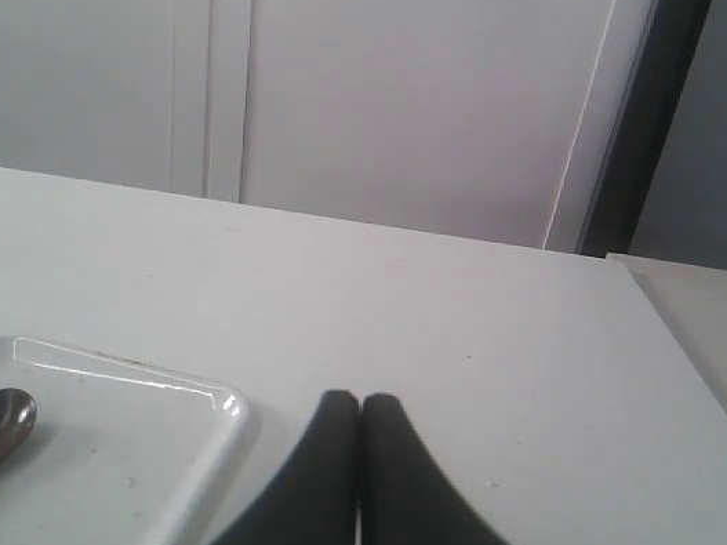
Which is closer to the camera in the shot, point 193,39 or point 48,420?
point 48,420

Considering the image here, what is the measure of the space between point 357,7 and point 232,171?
0.947ft

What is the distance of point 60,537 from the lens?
0.35 m

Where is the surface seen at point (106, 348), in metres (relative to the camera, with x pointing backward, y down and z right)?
(-0.509, 0.056, -0.191)

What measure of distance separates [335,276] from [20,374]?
0.964 feet

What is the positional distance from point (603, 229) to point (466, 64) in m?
0.29

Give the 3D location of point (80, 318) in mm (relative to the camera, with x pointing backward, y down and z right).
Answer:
(-546, 36, -225)

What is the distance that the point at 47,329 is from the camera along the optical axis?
0.53 m

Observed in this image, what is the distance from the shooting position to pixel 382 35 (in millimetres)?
877

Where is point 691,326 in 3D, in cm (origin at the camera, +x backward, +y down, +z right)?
(-65.2, 5.1, 31.1)

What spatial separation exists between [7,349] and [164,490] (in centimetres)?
18.9

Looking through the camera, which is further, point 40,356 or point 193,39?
point 193,39

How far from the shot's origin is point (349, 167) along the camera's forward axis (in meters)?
0.95

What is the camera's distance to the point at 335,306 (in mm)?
608

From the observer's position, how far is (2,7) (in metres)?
0.93

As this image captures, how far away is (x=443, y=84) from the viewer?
89.3 cm

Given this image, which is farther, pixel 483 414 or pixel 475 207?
pixel 475 207

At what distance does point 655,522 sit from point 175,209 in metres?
0.58

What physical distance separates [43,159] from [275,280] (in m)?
0.56

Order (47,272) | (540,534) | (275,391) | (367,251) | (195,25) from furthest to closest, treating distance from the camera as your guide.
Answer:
(195,25) > (367,251) > (47,272) > (275,391) > (540,534)

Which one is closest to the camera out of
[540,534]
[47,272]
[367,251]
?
[540,534]

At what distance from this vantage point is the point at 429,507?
7.7 cm

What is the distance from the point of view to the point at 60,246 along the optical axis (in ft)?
2.17
